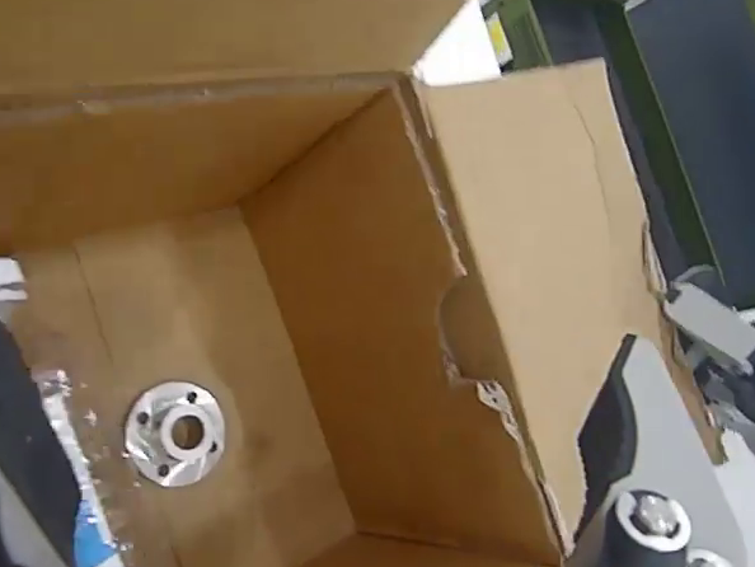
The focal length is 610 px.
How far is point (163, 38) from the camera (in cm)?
18.0
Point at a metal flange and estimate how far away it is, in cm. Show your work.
Pixel: (172, 432)
Edge pixels: (174, 382), (174, 487)
Size in the image = 487 - 382 = 105 px
Physical size: about 5.6 cm
Depth = focal length * physical size / size in the image = 610 * 5.6 / 105 = 32.5 cm
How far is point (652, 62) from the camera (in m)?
1.301
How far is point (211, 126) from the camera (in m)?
0.241
